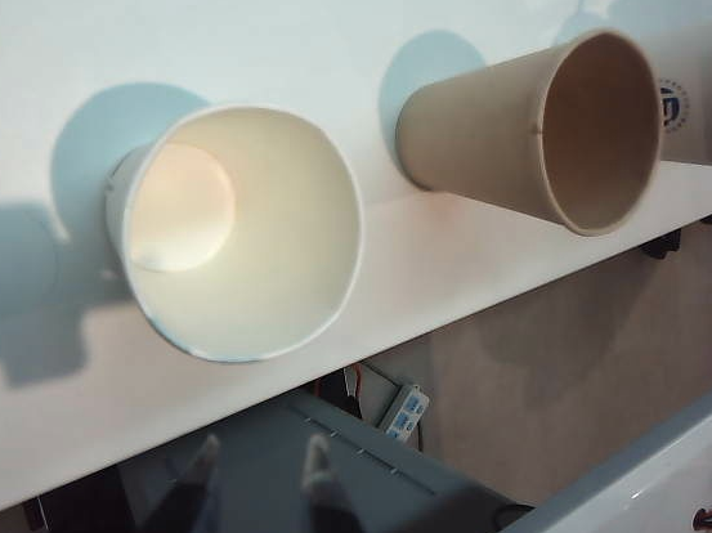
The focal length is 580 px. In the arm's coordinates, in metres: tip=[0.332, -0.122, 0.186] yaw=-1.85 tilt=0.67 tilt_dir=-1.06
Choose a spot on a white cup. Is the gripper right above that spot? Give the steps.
White cup: pixel (234, 213)
Where the gripper would land: (105, 306)
Gap right in the picture ≈ 0.052 m
Gap up in the picture ≈ 0.038 m
Picture right, in the arm's axes = (cos(yaw), sin(yaw)) = (cos(-1.85), sin(-1.85)) = (-0.276, -0.961)
Picture up, in the arm's axes = (-sin(yaw), cos(yaw)) = (0.961, -0.276)
Move = gap right × picture right + gap up × picture up = 0.052 × (-0.276, -0.961) + 0.038 × (0.961, -0.276) = (0.022, -0.060) m
Goal = tip + move = (0.332, -0.122) + (0.022, -0.060) = (0.354, -0.182) m
Distance to move = √(0.022² + (-0.060)²) = 0.064 m
Lined up (within 0.02 m)? 0.064 ≥ 0.02, so no
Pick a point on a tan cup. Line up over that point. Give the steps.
Tan cup: pixel (586, 142)
Where the gripper would land: (105, 306)
Gap right in the picture ≈ 0.191 m
Gap up in the picture ≈ 0.074 m
Picture right, in the arm's axes = (cos(yaw), sin(yaw)) = (cos(-1.85), sin(-1.85)) = (-0.276, -0.961)
Picture up, in the arm's axes = (-sin(yaw), cos(yaw)) = (0.961, -0.276)
Move = gap right × picture right + gap up × picture up = 0.191 × (-0.276, -0.961) + 0.074 × (0.961, -0.276) = (0.018, -0.204) m
Goal = tip + move = (0.332, -0.122) + (0.018, -0.204) = (0.350, -0.326) m
Distance to move = √(0.018² + (-0.204)²) = 0.205 m
Lined up already (within 0.02 m)? 0.205 ≥ 0.02, so no
